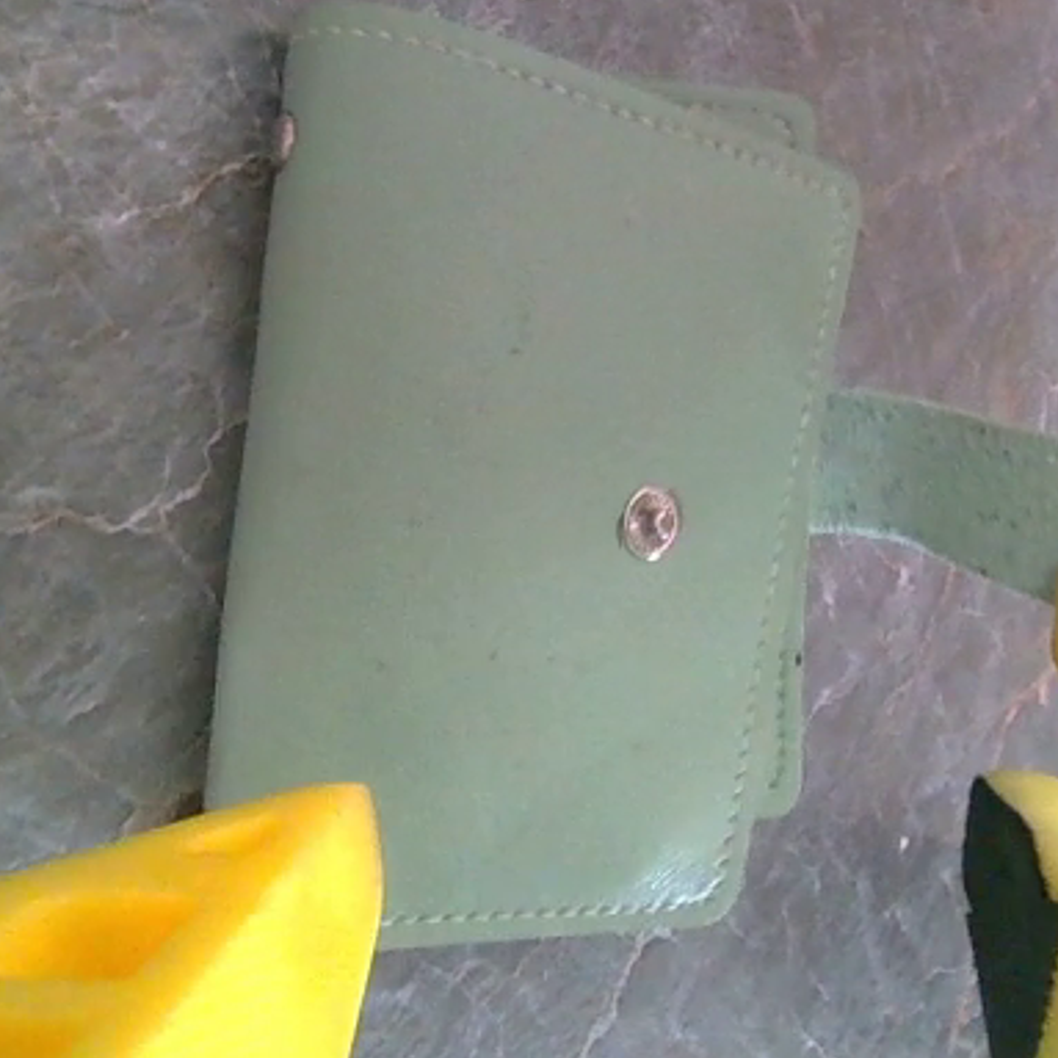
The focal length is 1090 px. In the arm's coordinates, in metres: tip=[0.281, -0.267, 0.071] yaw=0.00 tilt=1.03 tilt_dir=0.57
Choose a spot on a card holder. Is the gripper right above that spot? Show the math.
Card holder: pixel (531, 484)
Spot straight below the gripper: (324, 749)
Gap right in the picture ≈ 0.021 m
Gap up in the picture ≈ 0.030 m
Picture right, in the arm's axes = (cos(yaw), sin(yaw)) = (cos(0.00), sin(0.00)) = (1.000, 0.000)
Picture up, in the arm's axes = (-sin(yaw), cos(yaw)) = (0.000, 1.000)
Move = gap right * picture right + gap up * picture up = 0.021 * (1.000, 0.000) + 0.030 * (0.000, 1.000) = (0.021, 0.030) m
Goal = tip + move = (0.281, -0.267) + (0.021, 0.030) = (0.302, -0.237) m
Distance to move = sqrt(0.021^2 + 0.030^2) = 0.037 m
Lined up (within 0.02 m)? 0.037 >= 0.02, so no
